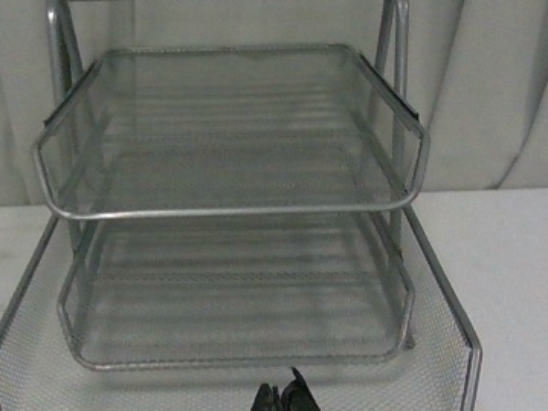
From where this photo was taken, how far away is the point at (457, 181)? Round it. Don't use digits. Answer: Thirty-one inches
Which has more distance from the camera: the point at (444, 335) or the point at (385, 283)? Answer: The point at (385, 283)
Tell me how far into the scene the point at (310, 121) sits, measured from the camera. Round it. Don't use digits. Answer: Twenty-eight inches
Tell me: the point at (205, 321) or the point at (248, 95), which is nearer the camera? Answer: The point at (205, 321)
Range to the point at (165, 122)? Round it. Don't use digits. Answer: Twenty-seven inches
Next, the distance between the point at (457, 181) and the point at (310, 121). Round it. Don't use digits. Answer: Eight inches
